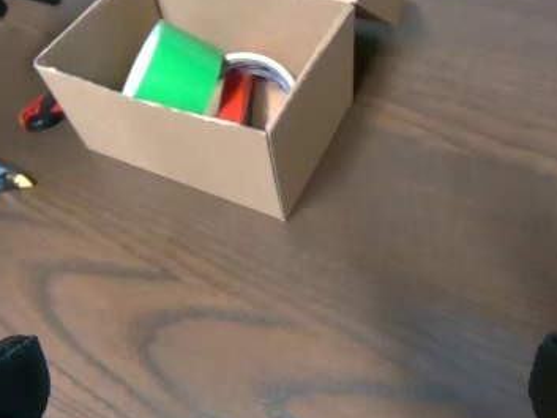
measured depth of point [201, 347] (metres): 0.34
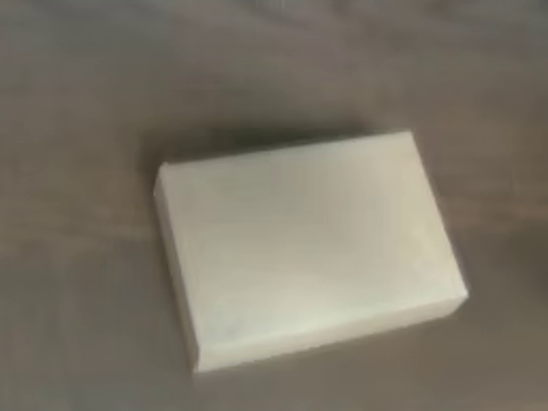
measured depth of point [15, 137] (metres): 0.64
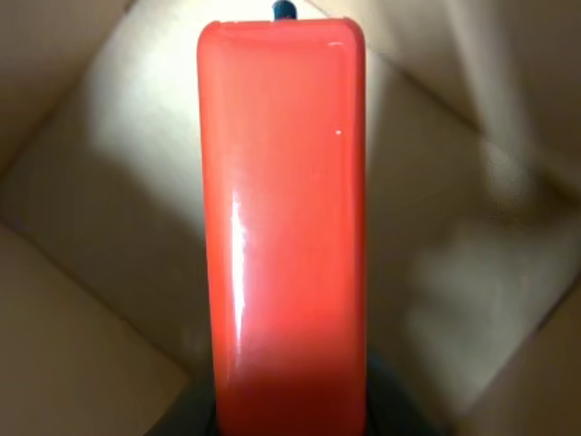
measured depth of point [137, 355] (metres): 0.16
